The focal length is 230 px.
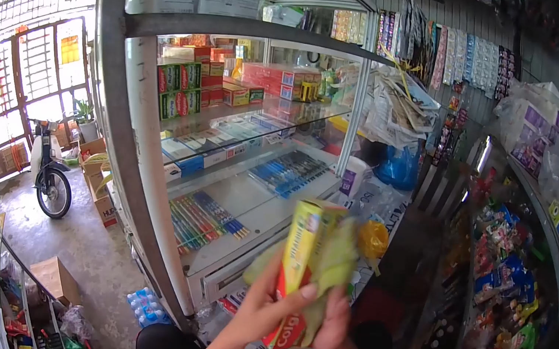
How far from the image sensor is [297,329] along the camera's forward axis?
25.2cm

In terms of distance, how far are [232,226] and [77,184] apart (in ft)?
8.413

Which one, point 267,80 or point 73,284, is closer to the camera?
point 267,80

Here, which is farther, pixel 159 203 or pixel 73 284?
pixel 73 284

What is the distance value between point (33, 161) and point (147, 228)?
2526mm

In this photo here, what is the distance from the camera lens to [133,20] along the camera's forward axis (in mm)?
114

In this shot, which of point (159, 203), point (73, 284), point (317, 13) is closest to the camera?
point (159, 203)

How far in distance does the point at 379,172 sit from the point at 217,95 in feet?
2.848

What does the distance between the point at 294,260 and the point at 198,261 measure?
208 millimetres

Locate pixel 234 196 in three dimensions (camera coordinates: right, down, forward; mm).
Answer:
(-104, 53, 526)

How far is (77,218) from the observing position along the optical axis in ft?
4.779

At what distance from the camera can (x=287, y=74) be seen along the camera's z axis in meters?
0.568

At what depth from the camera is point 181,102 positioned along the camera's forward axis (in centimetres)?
37.3

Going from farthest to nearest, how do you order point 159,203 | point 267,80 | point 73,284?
point 73,284 > point 267,80 > point 159,203

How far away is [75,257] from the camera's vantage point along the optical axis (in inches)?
45.64

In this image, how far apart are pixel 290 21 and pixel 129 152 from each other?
1.821ft

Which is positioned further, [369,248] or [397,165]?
[397,165]

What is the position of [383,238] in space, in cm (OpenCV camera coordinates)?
(33.1, 19.6, 64.4)

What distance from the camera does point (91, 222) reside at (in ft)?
4.969

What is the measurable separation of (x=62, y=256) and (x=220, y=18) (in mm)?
2070

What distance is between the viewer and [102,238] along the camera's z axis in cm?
142.5

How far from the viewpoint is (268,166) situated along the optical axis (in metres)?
0.668

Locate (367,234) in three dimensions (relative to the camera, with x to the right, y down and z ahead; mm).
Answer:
(274, 183, 648)
